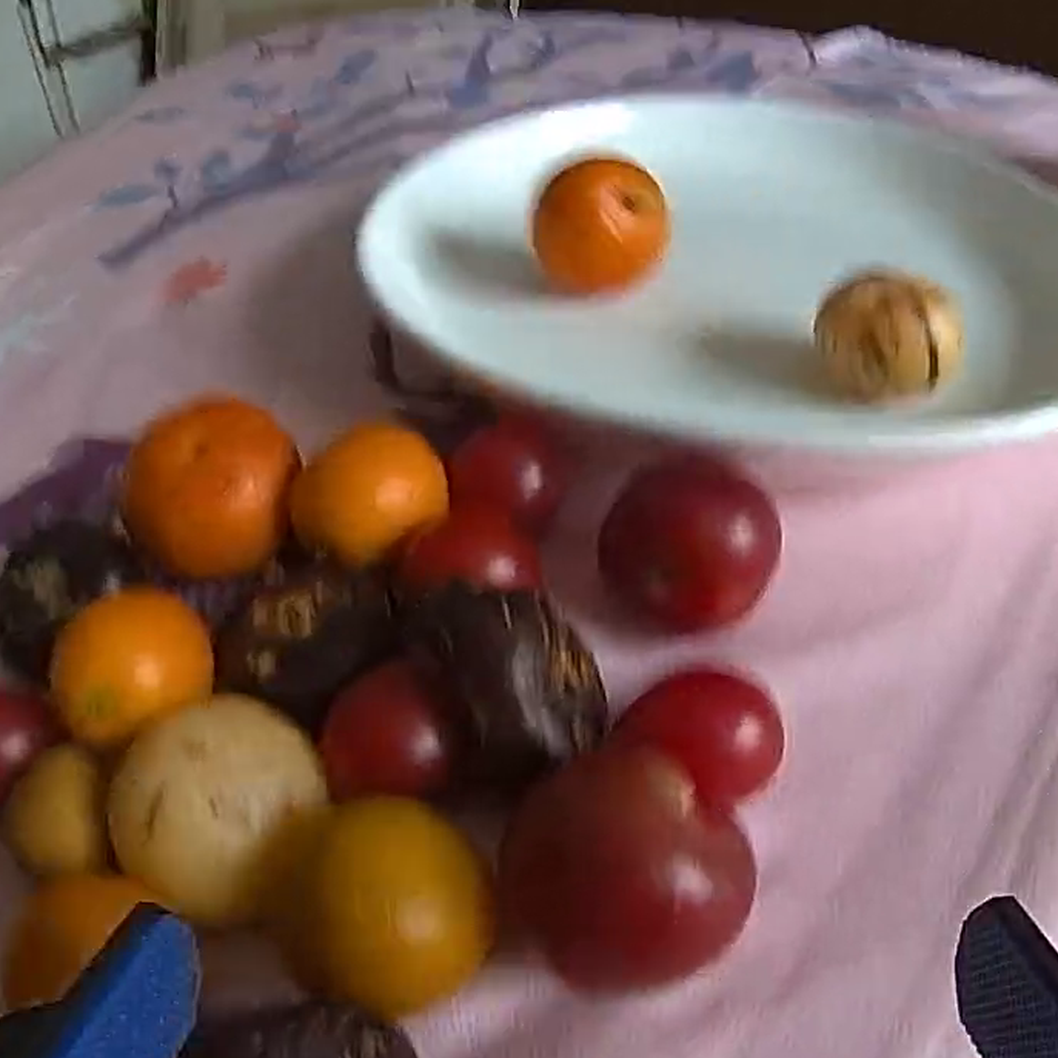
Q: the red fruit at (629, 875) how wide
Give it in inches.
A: Approx. 1.5 in
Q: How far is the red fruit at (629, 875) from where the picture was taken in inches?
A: Approx. 5.3 in
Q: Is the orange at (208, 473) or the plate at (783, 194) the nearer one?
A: The orange
